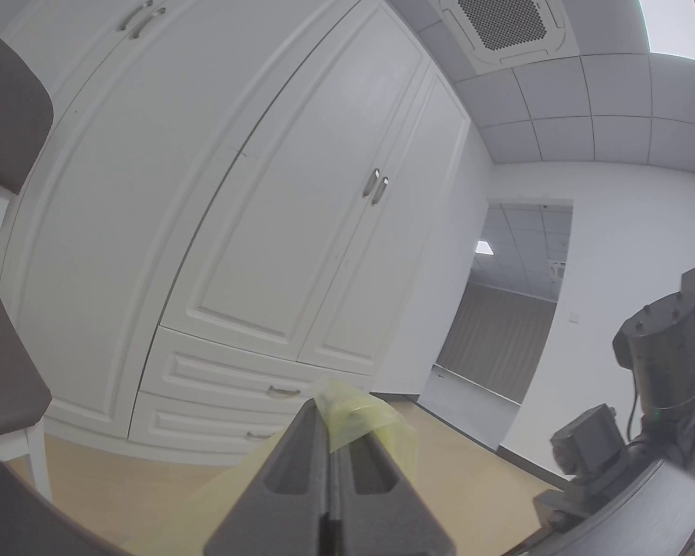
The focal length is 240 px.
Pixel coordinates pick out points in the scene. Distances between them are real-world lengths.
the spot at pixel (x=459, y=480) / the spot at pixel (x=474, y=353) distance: 537.5 centimetres
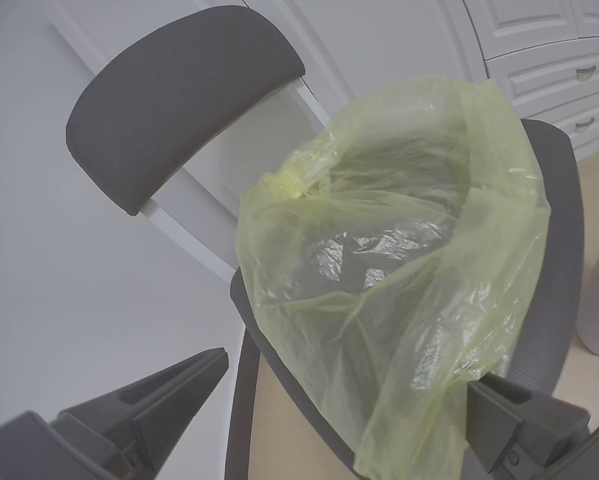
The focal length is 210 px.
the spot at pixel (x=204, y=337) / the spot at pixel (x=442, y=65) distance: 98.3 centimetres
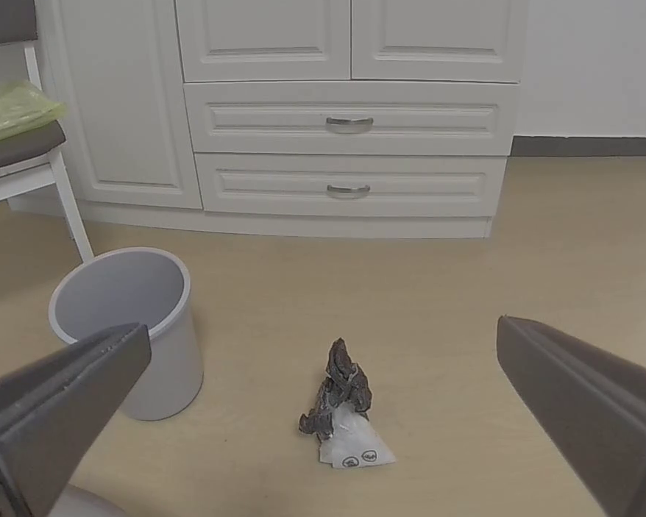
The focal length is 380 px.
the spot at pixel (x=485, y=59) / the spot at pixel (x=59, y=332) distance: 94.3 centimetres
